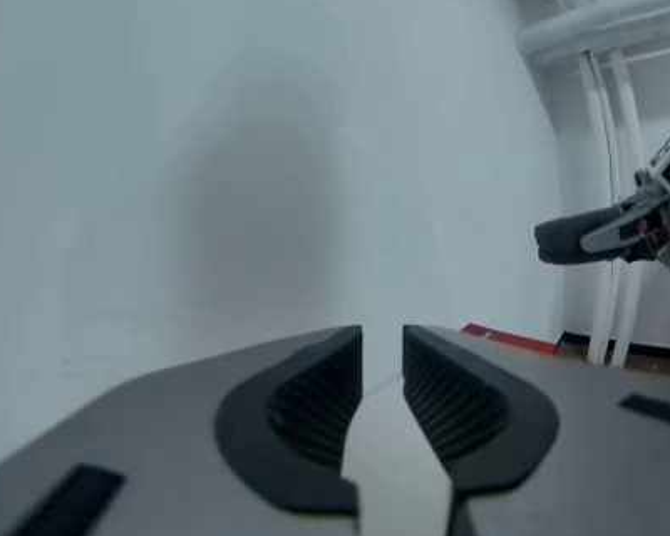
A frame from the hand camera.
Could you estimate how far the surface at (588,34) is from the camera?
A) 171.2 cm B) 92.9 cm C) 27.3 cm D) 50.4 cm
D)
Camera-to-surface at (295,297) range?
A) 279.5 cm B) 82.1 cm C) 44.5 cm D) 151.5 cm
C)
How far does the surface at (206,123) lie from the point of view of this shot?
A) 57.4 cm B) 18.4 cm C) 10.4 cm D) 32.5 cm
D)
The surface at (381,32) is it farther from camera than the surface at (530,4)?
A) Yes B) No
B)
The surface at (585,345) — depth?
A) 198.0 cm B) 131.0 cm C) 86.6 cm
B)
What's the camera's distance to the surface at (357,104)?
A) 83.2 cm B) 43.0 cm
B)
